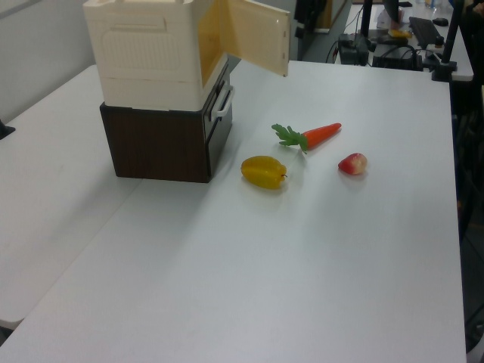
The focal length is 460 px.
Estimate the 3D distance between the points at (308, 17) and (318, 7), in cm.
5.9
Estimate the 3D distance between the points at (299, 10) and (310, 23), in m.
0.104
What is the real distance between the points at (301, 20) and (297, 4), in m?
0.038
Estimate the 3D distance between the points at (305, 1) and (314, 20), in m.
0.117
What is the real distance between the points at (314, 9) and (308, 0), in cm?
4.6
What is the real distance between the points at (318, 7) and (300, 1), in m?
0.094
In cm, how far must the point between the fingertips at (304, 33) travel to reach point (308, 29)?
2.8
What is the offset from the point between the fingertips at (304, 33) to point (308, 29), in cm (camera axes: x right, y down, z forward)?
1.2, -1.7, 1.9
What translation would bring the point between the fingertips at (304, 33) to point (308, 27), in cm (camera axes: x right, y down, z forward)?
1.3, -2.0, 1.6
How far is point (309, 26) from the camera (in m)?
1.117
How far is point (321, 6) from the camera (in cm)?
106.9
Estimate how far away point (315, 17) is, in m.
1.098
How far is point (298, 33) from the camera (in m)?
1.068
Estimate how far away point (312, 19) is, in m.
1.104
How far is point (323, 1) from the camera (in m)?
1.061
